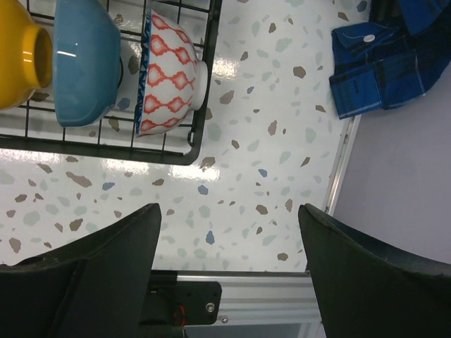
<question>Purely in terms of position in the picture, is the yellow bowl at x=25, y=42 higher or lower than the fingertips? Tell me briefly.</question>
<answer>The yellow bowl at x=25, y=42 is higher in the picture.</answer>
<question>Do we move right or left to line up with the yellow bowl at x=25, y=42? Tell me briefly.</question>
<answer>Should be left.</answer>
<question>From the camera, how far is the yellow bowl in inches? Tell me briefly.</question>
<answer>Its depth is about 8.6 inches.</answer>
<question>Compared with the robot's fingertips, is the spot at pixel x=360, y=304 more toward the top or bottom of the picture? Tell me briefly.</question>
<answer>The spot at pixel x=360, y=304 is closer to the bottom edge than the robot's fingertips.</answer>
